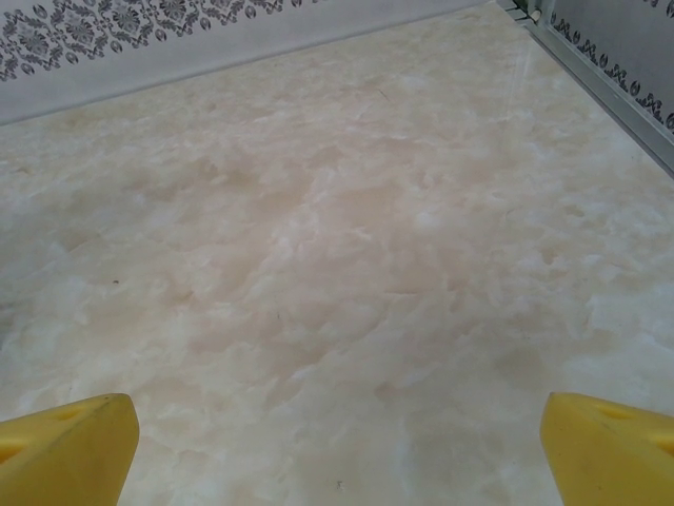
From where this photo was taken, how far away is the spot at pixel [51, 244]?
Approximately 0.383 m.
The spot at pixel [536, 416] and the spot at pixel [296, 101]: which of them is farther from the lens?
The spot at pixel [296, 101].
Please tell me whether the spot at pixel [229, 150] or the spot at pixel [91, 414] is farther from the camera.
The spot at pixel [229, 150].
